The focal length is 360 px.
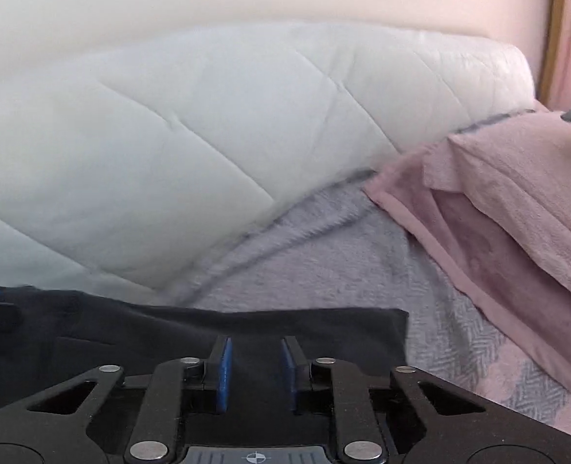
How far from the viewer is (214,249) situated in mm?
367

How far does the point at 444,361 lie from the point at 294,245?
172 millimetres

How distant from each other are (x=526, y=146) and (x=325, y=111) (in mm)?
246

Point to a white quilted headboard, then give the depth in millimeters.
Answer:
(110,139), 318 millimeters

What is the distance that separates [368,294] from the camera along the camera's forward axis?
301 millimetres

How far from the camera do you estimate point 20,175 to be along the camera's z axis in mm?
276

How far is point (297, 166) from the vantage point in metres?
0.422

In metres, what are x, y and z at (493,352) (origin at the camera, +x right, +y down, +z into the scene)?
(0.173, 0.094, 0.254)

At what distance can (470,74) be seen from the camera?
2.006ft

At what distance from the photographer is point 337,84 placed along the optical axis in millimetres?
448

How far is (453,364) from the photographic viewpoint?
0.244 meters

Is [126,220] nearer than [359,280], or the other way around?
[359,280]

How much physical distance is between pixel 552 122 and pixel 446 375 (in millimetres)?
279

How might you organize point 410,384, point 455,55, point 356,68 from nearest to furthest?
1. point 410,384
2. point 356,68
3. point 455,55

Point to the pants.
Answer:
(159, 330)

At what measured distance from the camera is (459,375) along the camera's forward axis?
0.237m

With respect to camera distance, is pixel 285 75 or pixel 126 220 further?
pixel 285 75

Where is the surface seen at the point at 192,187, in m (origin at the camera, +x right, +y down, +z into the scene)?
(-0.097, -0.047, 0.378)

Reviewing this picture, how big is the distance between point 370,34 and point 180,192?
1.197 ft
